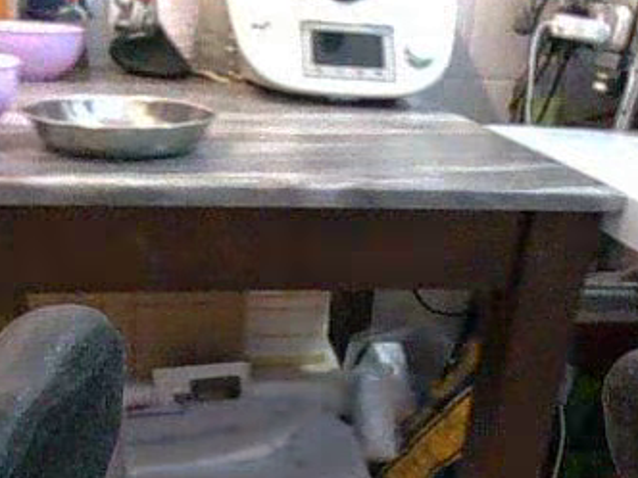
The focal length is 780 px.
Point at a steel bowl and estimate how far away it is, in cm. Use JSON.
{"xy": [66, 135], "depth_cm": 58.8}
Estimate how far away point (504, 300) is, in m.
0.702
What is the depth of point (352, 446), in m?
1.081
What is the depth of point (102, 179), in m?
0.560
